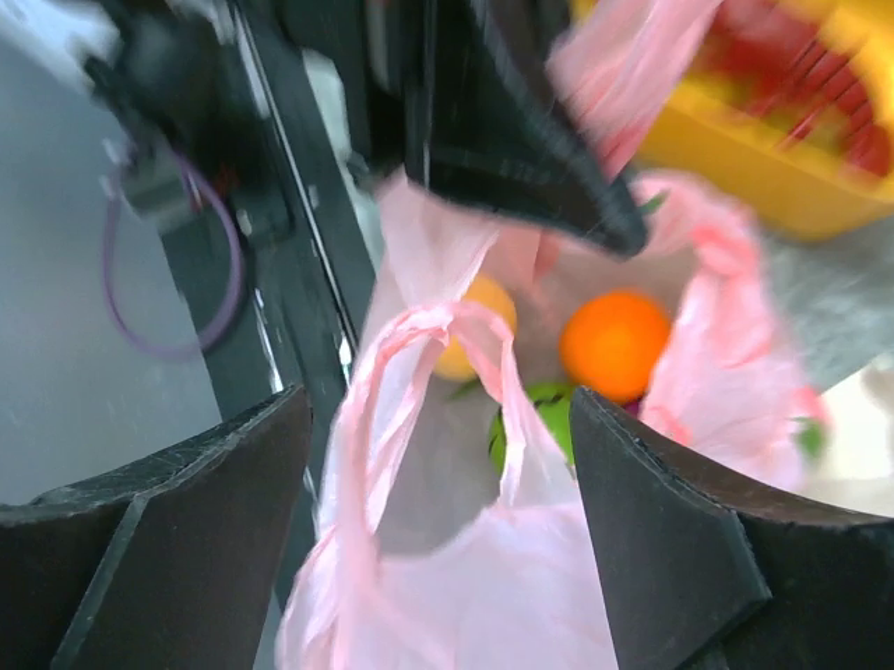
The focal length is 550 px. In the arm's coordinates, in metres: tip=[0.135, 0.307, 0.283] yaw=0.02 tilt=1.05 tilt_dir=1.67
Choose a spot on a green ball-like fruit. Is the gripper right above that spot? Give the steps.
Green ball-like fruit: pixel (551, 398)
Spot straight below the gripper: (504, 417)
Gap right in the picture: about 0.033 m
Gap up in the picture: about 0.010 m
Picture right, in the arm's axes = (cos(yaw), sin(yaw)) = (cos(0.02), sin(0.02)) = (1.000, 0.020)
Picture up, in the arm's axes = (-sin(yaw), cos(yaw)) = (-0.020, 1.000)
Move = gap right * picture right + gap up * picture up = 0.033 * (1.000, 0.020) + 0.010 * (-0.020, 1.000) = (0.033, 0.011) m
Target = tip + move = (0.135, 0.307) + (0.033, 0.011) = (0.168, 0.318) m
Length of the move = sqrt(0.033^2 + 0.011^2) = 0.035 m
Lined up (within 0.02 m)? 0.035 >= 0.02, so no
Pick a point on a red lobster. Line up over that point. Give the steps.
Red lobster: pixel (771, 48)
Spot straight below the gripper: (504, 417)
Gap right in the picture: about 0.185 m
Gap up in the picture: about 0.238 m
Picture right, in the arm's axes = (cos(yaw), sin(yaw)) = (cos(0.02), sin(0.02)) = (1.000, 0.020)
Picture up, in the arm's axes = (-sin(yaw), cos(yaw)) = (-0.020, 1.000)
Move = gap right * picture right + gap up * picture up = 0.185 * (1.000, 0.020) + 0.238 * (-0.020, 1.000) = (0.180, 0.242) m
Target = tip + move = (0.135, 0.307) + (0.180, 0.242) = (0.315, 0.549) m
Length of the move = sqrt(0.180^2 + 0.242^2) = 0.302 m
Already lined up (within 0.02 m)? 0.302 >= 0.02, so no
